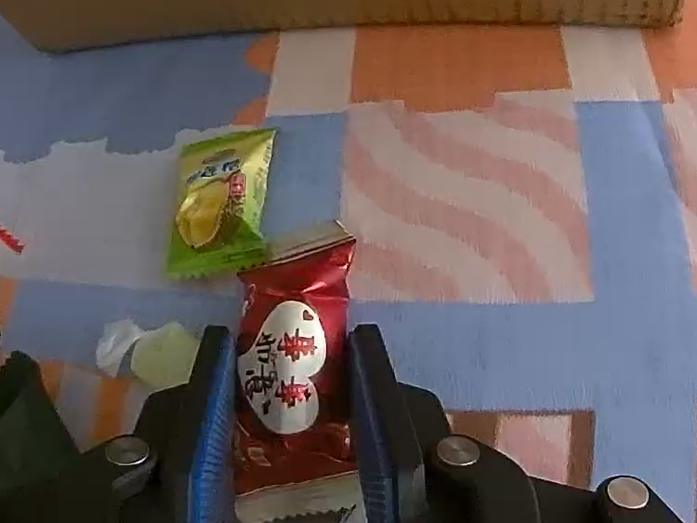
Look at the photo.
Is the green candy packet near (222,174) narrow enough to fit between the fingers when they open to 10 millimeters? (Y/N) N
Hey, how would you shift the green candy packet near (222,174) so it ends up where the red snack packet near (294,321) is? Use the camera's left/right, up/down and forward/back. 19 millimeters right / 30 millimeters down / 37 millimeters back
